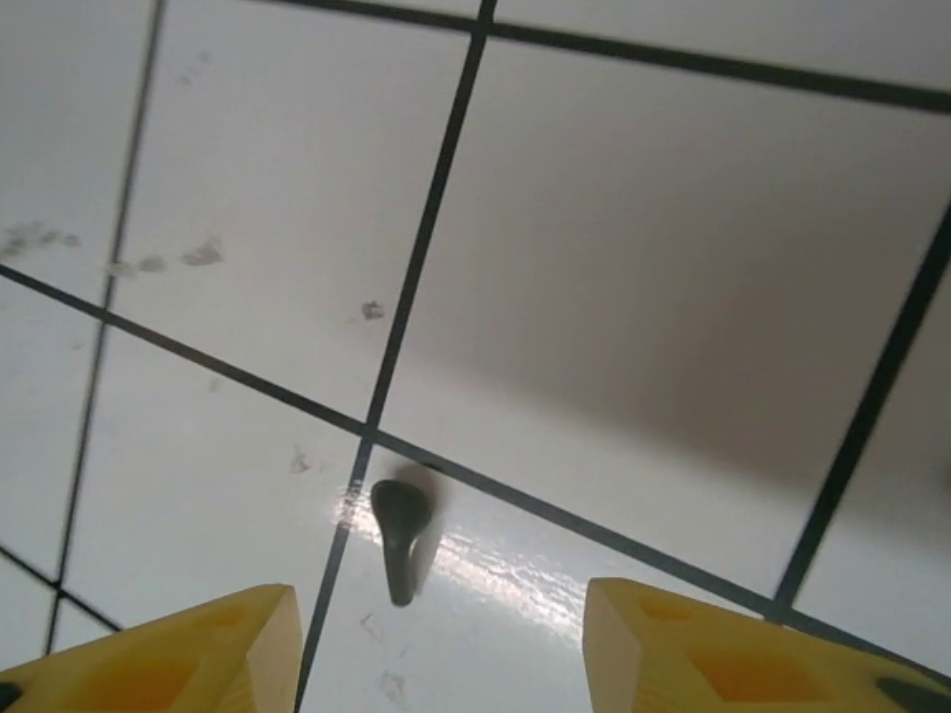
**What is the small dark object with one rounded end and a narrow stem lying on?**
A white tile

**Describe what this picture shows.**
Two yellow gripper fingers reach in from the bottom of the view toward a small dark object with a rounded end and a narrow stem, lying on white tiles with dark grout lines and a few smudges.

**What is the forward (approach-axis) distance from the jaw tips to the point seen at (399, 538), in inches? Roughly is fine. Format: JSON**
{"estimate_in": 2}

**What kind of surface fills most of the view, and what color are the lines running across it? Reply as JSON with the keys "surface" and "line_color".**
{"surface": "white tiles", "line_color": "dark gray"}

